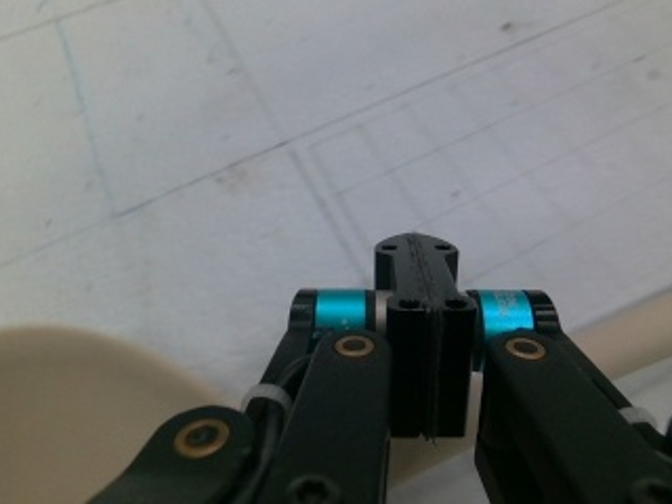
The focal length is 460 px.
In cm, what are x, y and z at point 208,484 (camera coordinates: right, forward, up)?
(-1.3, 4.9, -2.5)

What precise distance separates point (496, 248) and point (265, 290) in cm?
7.2

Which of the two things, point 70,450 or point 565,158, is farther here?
point 565,158

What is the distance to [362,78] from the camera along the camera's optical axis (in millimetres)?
180

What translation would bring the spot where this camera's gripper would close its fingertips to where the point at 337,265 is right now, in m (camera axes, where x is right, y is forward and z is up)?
(-0.017, 0.029, 0.003)

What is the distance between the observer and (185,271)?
0.147 metres

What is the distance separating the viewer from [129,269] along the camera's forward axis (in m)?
0.150

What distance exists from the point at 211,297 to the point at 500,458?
0.099 meters

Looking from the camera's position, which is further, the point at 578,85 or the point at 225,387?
the point at 578,85

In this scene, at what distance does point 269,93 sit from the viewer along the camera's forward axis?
0.182 m

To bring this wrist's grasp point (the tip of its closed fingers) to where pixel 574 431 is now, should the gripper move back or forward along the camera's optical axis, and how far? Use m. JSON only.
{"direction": "back", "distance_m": 0.062}

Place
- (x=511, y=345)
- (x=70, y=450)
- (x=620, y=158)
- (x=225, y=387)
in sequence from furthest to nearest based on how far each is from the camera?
(x=620, y=158)
(x=225, y=387)
(x=70, y=450)
(x=511, y=345)

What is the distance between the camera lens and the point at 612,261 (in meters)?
0.130

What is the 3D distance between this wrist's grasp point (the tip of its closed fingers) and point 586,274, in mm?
59

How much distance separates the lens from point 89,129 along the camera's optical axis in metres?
0.184

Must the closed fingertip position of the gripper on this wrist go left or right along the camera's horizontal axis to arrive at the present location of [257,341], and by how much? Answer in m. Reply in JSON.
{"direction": "left", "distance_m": 0.040}

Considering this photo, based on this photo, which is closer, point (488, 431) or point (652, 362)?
point (488, 431)

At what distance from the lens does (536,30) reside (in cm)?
18.2

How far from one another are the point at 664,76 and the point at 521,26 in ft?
0.192

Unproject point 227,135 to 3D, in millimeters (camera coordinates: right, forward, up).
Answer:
(-40, 174, 44)

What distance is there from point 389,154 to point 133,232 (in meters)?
0.091

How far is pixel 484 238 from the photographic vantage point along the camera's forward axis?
0.139m

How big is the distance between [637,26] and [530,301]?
168mm

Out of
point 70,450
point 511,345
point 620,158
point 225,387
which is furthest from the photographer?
point 620,158

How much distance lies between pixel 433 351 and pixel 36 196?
16.1cm

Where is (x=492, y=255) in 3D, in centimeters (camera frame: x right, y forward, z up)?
(4.8, 13.6, -0.1)

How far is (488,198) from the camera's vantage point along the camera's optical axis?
0.146 meters
